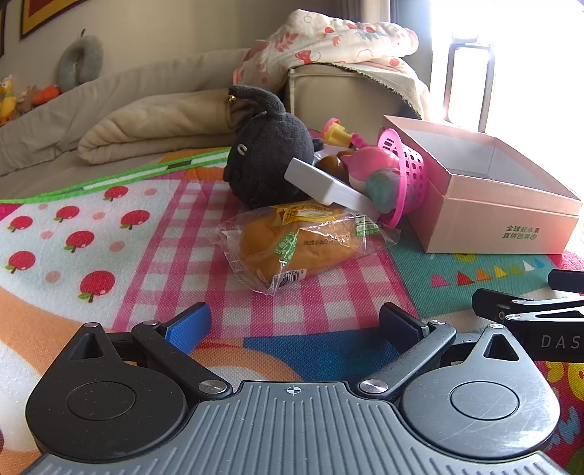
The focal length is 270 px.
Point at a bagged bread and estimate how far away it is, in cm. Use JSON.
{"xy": [276, 246], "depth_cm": 15.2}
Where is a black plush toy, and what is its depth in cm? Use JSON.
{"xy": [264, 147], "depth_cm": 20.3}
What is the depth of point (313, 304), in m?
0.16
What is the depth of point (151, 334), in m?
0.08
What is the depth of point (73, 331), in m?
0.13
